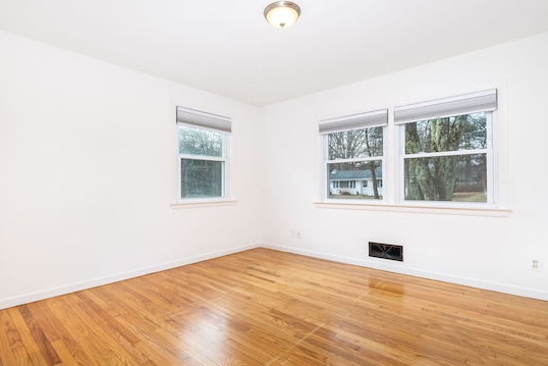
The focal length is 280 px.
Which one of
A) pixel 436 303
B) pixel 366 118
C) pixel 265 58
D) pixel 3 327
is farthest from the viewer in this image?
pixel 366 118

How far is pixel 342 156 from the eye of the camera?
4329 mm

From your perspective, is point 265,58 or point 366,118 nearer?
point 265,58

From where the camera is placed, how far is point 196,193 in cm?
425

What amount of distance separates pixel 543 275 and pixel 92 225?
475 cm

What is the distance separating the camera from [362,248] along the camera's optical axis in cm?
396

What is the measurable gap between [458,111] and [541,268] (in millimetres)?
1801

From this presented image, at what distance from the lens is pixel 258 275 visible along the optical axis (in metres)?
3.52

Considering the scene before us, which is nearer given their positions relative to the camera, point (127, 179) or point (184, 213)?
point (127, 179)

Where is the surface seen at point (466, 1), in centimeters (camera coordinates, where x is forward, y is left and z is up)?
(231, -155, 146)

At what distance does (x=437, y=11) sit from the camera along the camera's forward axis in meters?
2.44

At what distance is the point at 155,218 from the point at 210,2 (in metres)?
2.62

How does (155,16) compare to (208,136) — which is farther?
(208,136)

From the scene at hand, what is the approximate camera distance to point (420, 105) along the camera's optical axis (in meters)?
3.53

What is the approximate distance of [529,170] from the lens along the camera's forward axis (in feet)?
9.51

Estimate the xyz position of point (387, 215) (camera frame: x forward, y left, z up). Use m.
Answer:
(3.77, -1.51, -0.44)

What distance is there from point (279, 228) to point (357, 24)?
10.9ft

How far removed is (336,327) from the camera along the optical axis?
226 centimetres

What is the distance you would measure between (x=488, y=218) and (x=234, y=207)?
341cm

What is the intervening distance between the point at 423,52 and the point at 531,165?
1600mm

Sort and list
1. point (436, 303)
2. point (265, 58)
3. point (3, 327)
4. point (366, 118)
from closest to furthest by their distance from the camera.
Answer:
1. point (3, 327)
2. point (436, 303)
3. point (265, 58)
4. point (366, 118)

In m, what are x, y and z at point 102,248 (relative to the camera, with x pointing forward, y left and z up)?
(3.15, 2.01, -0.76)

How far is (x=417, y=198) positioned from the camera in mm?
3671
